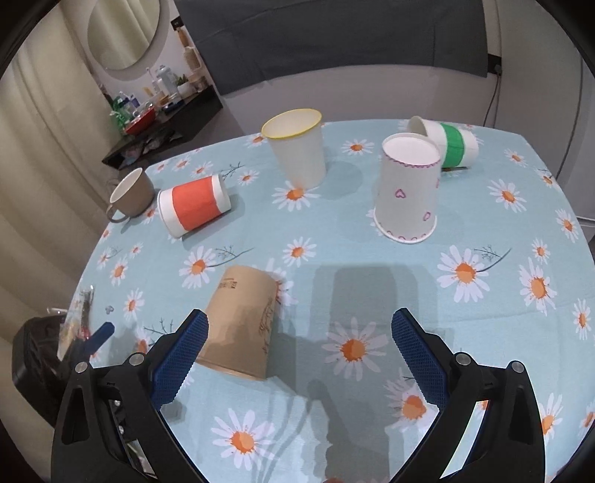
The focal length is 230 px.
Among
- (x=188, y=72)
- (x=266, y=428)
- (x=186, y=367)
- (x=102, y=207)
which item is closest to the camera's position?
(x=186, y=367)

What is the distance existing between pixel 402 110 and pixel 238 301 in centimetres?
95.3

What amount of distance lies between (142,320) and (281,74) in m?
0.934

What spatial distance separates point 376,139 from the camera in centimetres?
32.8

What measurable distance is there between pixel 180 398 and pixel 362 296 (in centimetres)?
21.6

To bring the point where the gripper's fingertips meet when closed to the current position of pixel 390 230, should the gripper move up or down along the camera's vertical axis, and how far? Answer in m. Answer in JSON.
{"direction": "up", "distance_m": 0.054}

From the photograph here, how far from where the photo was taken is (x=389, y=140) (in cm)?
17.3

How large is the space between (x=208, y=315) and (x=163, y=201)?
0.187 meters

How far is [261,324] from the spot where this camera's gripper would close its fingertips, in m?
0.051

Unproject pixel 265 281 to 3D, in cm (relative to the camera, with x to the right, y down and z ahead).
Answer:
(-2.6, 2.8, 19.1)

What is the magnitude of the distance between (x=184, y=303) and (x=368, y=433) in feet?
0.778

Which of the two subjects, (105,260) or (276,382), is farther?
(105,260)

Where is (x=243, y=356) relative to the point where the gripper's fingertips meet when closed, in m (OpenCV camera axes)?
(-0.038, 0.039, 0.014)

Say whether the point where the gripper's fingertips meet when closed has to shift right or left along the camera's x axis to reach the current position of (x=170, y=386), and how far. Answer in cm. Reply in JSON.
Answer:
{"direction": "left", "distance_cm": 4.9}

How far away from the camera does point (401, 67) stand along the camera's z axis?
0.583 m

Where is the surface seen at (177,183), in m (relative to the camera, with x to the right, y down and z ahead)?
(-0.249, -0.135, 0.420)

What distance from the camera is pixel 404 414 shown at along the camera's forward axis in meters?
0.131

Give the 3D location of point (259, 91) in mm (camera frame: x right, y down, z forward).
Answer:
(-159, -668, 806)

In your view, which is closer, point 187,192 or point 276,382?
point 276,382

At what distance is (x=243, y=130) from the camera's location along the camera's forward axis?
991 millimetres

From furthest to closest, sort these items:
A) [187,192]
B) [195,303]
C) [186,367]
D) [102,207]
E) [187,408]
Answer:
[102,207] → [187,192] → [195,303] → [187,408] → [186,367]

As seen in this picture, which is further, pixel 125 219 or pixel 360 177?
pixel 125 219

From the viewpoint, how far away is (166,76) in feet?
2.314

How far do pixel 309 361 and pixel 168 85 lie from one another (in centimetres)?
120.4

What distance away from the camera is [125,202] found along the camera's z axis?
35.5 centimetres

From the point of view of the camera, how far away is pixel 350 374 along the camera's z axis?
0.164m

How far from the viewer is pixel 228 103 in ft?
2.870
